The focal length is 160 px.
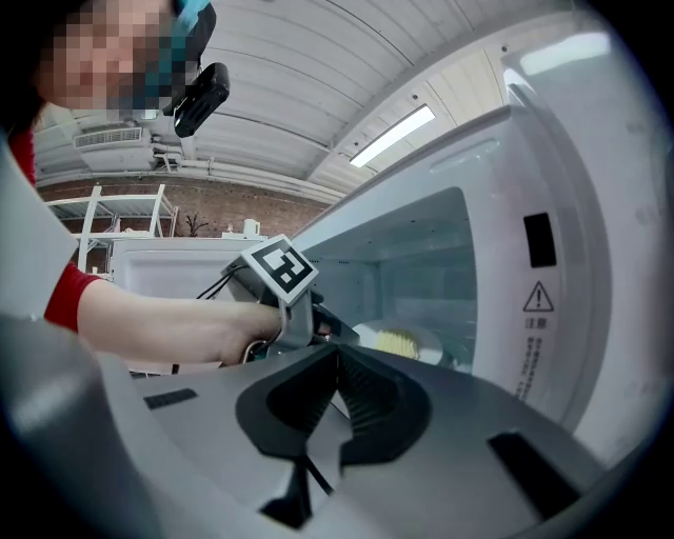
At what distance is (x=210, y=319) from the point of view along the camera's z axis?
0.107 metres

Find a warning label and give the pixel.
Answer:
(537,305)

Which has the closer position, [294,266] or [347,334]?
[294,266]

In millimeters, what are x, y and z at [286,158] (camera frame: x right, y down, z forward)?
(-787, -1673, 2132)

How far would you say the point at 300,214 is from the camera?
2.692m

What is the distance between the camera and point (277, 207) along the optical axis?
2.458 m

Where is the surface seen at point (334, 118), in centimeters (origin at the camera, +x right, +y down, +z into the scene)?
(-4.0, -175.2, 148.3)

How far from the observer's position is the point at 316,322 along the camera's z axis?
0.542 feet

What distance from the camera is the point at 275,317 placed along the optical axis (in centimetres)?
13.8

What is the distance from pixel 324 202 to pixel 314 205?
244 mm

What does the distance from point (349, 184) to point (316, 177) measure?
68.2 cm

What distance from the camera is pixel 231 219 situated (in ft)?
6.667

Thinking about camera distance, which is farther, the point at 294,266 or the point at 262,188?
the point at 262,188

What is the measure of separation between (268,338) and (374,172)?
306.8cm

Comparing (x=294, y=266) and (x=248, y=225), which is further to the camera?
(x=248, y=225)

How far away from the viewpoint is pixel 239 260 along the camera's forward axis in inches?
5.16

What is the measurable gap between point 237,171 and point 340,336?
2496 mm

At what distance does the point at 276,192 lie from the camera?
2.456 meters
